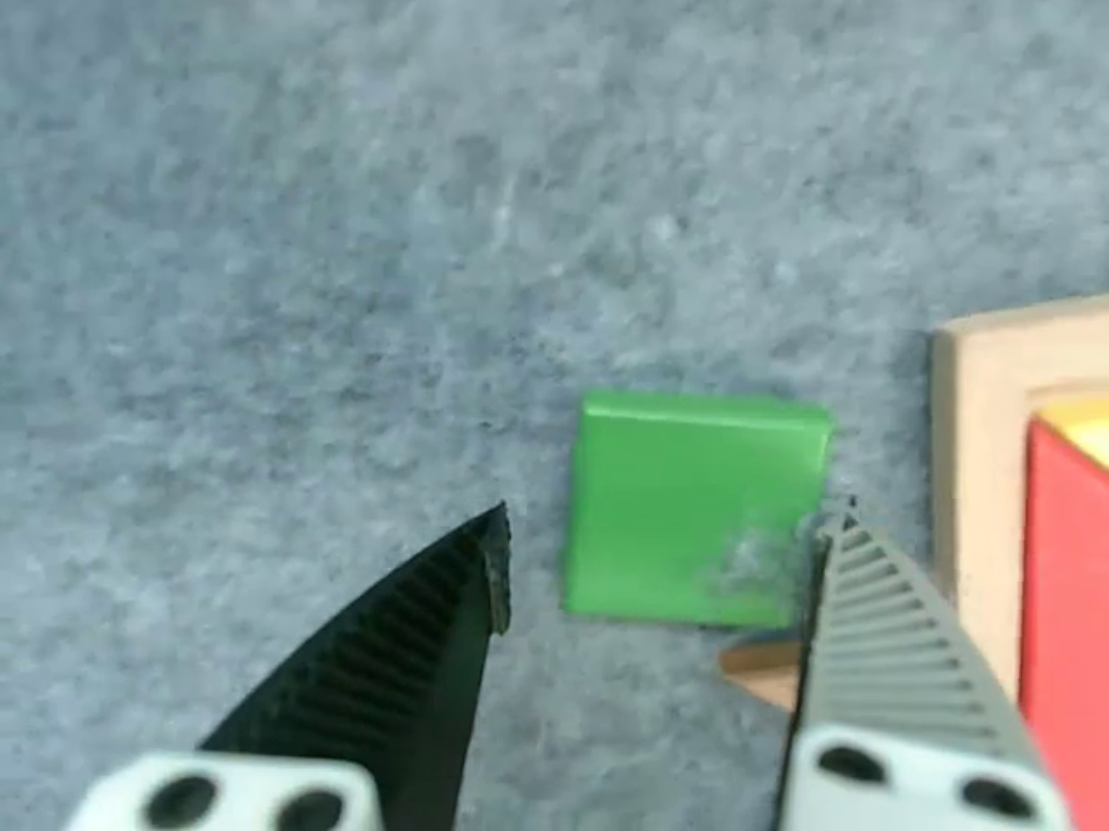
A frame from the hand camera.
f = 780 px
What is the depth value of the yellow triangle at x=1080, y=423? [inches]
Around 4.2 inches
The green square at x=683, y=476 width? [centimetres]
Around 3.4 centimetres
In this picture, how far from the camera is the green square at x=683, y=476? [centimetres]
Around 11.3 centimetres
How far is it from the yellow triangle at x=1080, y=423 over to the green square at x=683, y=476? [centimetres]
Around 5.4 centimetres
